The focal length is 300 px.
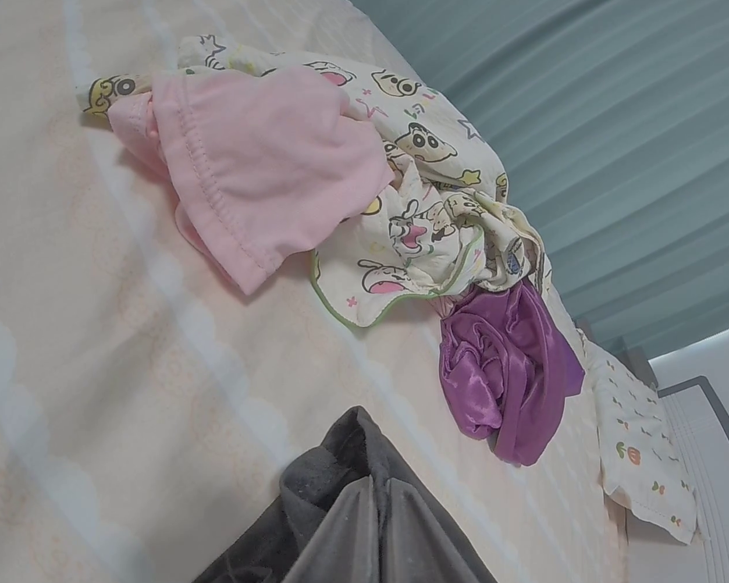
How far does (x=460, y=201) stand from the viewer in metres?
0.230

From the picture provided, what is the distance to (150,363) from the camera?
10.4 cm

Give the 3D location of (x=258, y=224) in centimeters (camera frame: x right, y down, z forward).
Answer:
(-5.1, -3.3, 14.2)

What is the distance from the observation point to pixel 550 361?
22.2 cm

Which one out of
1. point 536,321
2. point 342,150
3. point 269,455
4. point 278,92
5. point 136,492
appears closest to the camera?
point 136,492

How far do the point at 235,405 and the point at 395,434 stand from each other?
0.329ft

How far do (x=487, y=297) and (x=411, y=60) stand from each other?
1497 mm

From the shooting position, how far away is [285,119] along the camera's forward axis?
14.1 centimetres

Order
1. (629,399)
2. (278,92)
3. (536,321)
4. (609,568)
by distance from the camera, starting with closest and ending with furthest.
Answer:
1. (278,92)
2. (536,321)
3. (609,568)
4. (629,399)

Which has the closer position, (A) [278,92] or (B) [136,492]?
(B) [136,492]

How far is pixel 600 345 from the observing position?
130.1 cm

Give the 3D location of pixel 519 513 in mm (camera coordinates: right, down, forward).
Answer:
(153, 215, 226)

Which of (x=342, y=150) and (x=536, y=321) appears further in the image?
(x=536, y=321)

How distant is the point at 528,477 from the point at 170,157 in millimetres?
404

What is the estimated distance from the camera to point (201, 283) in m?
0.135

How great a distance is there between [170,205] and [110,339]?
76mm

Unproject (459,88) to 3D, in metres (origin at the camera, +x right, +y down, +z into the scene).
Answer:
(0.421, -0.945, 1.230)

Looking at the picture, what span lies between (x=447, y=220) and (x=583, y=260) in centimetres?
136.5

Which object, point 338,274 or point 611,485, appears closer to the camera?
point 338,274

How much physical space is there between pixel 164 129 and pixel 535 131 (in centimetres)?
147.2

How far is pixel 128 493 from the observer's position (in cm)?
7.6

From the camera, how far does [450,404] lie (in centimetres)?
22.3

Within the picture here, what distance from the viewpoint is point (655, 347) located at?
3.771ft
